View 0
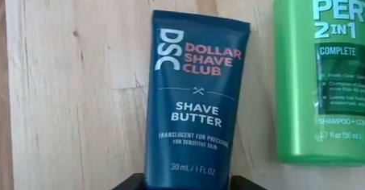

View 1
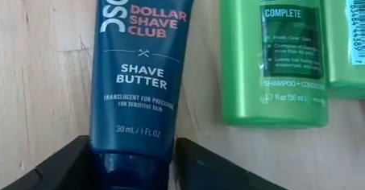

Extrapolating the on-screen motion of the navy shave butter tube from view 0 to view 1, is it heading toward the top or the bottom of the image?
the top

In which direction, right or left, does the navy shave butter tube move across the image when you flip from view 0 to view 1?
left

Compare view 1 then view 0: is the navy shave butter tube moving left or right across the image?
right

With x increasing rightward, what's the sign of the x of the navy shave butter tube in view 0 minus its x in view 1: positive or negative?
positive

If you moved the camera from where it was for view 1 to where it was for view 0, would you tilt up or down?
up

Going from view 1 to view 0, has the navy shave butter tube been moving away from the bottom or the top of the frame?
the top

